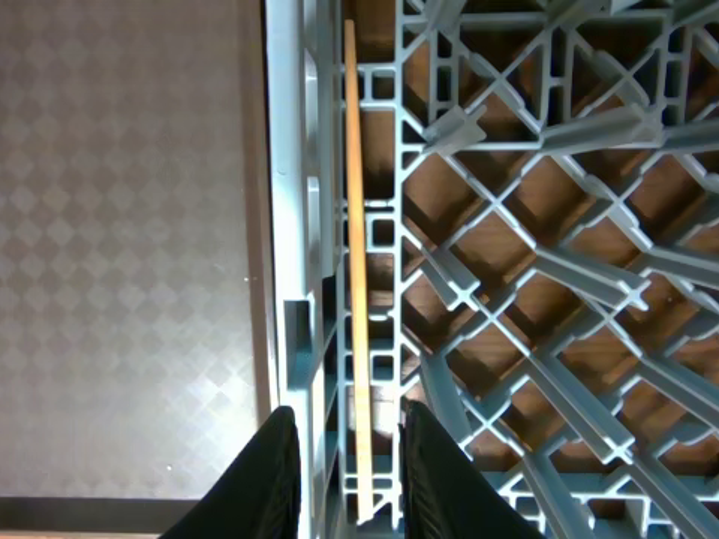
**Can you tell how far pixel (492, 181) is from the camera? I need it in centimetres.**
Roughly 23.3 cm.

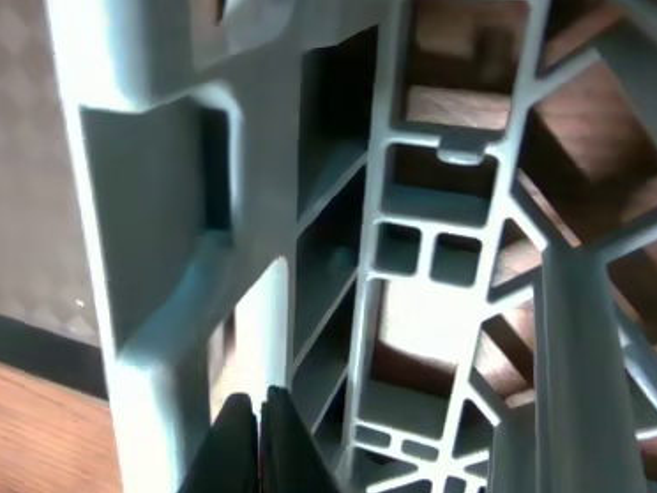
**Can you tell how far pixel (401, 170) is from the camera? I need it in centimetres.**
Roughly 14.9 cm.

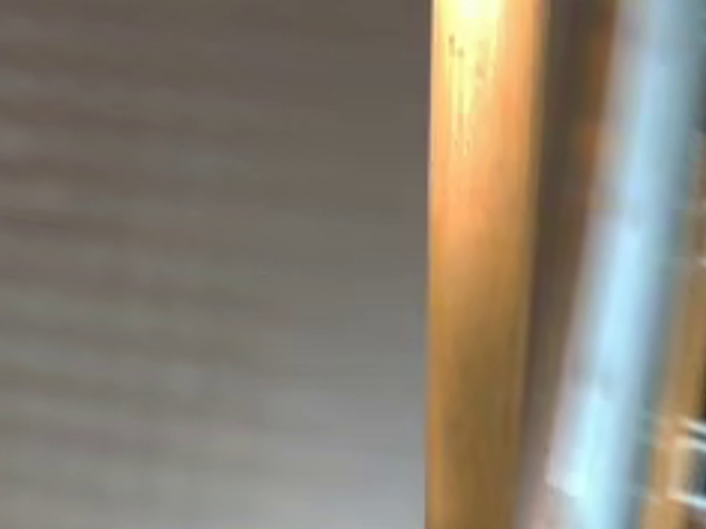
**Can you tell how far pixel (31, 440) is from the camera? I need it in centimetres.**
Roughly 33.7 cm.

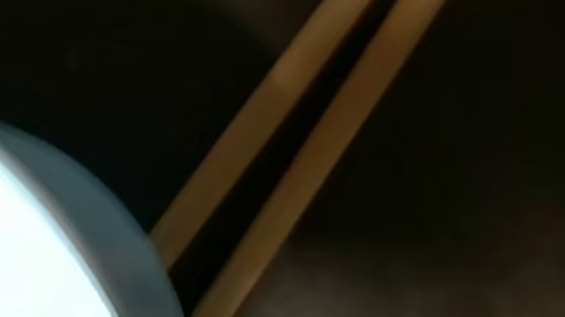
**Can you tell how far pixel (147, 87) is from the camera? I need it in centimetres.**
Roughly 11.8 cm.

